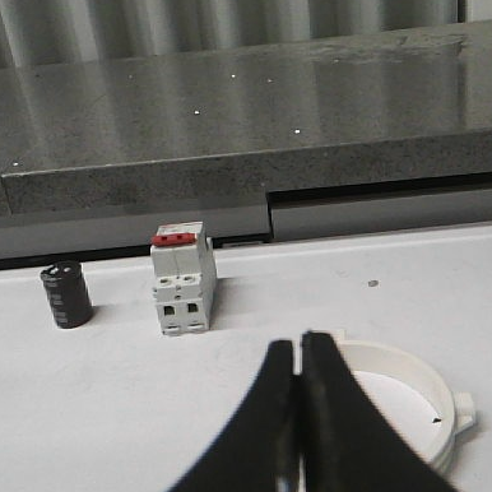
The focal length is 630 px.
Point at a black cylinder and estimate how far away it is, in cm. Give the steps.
Position in the image: (63, 279)
Edges: (58, 263), (77, 325)
Size in pixels = sqrt((77 - 58)**2 + (325 - 263)**2) = 65 px
Real size ~ 5.1 cm
Distance from the camera = focal length * real size / size in pixels = 630 * 5.1 / 65 = 49.4 cm
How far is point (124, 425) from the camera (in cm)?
39.3
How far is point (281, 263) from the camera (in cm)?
56.1
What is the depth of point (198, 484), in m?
0.070
